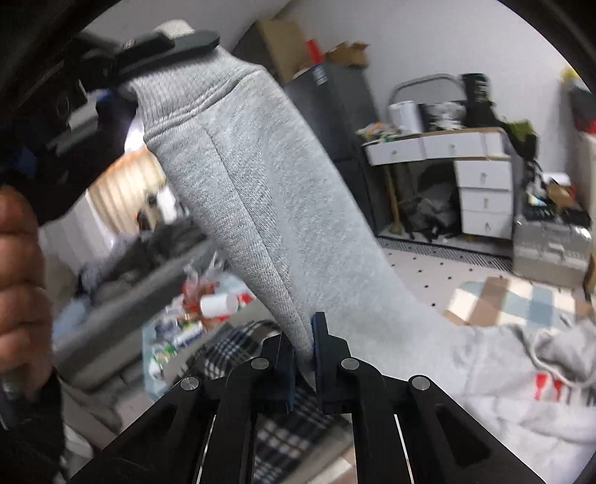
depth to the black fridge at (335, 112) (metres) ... 1.310
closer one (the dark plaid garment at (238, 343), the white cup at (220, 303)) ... dark plaid garment
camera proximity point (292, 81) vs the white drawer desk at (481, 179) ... white drawer desk at (481, 179)
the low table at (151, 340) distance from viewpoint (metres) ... 0.801
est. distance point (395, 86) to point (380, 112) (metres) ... 0.283
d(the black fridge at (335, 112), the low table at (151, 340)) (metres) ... 1.691
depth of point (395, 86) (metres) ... 1.262
